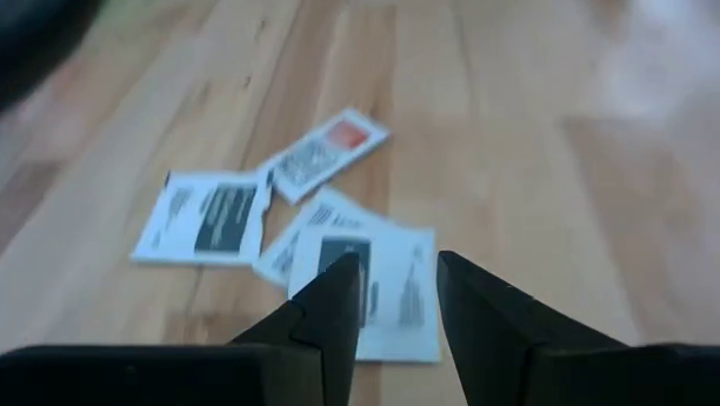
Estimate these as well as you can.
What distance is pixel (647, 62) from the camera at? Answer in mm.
Approximately 222 millimeters
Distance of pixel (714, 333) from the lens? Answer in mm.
Approximately 124 millimeters
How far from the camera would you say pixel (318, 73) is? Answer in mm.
Approximately 244 millimeters
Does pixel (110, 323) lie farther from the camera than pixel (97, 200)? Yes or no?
No
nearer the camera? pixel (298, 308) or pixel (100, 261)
Pixel (298, 308)
